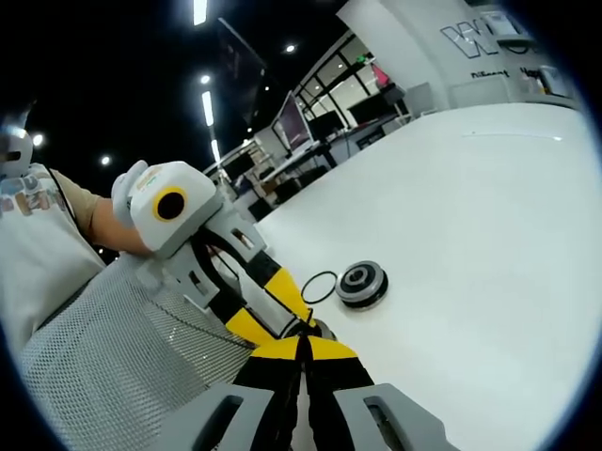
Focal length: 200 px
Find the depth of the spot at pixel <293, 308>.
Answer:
approximately 0.134 metres
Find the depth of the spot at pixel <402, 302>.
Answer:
approximately 0.133 metres
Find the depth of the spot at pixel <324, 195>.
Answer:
approximately 0.465 metres
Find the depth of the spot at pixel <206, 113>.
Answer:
approximately 2.392 metres
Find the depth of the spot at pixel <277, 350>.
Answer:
approximately 0.081 metres
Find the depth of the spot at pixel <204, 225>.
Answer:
approximately 0.159 metres
